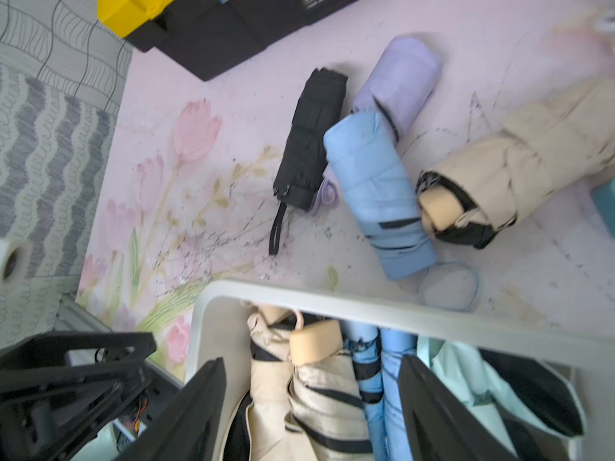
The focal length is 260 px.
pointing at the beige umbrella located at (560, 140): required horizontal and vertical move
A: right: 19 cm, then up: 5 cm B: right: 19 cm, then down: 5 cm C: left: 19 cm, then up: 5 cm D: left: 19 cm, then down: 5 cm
A: right: 19 cm, then up: 5 cm
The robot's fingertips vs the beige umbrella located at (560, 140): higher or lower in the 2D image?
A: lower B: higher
A: lower
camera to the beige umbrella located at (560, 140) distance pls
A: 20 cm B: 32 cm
A: 20 cm
